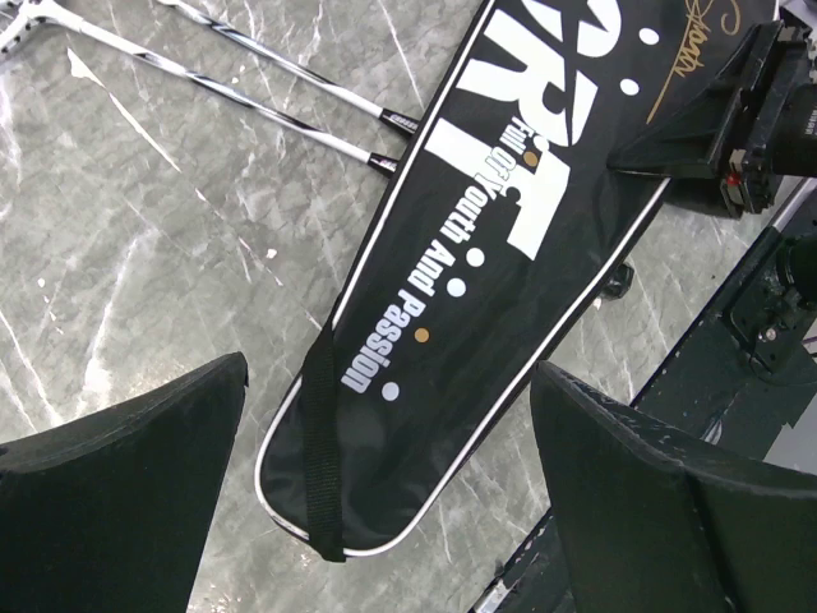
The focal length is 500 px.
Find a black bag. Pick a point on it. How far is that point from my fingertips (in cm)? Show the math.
Where the fingertips would meet: pixel (386, 369), depth ≈ 14.9 cm
Black bag: pixel (503, 224), depth ≈ 33.1 cm
Forward = object depth - fingertip depth = 33.1 - 14.9 = 18.2 cm
Right of the fingertips ≈ 7.0 cm
Down from the fingertips ≈ -7.4 cm
Straight-line distance = √(forward² + right² + down²) = √(18.2² + 7.0² + (-7.4)²) = 20.9 cm
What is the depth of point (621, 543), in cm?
8.6
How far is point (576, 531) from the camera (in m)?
0.11
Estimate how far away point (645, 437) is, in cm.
8.9
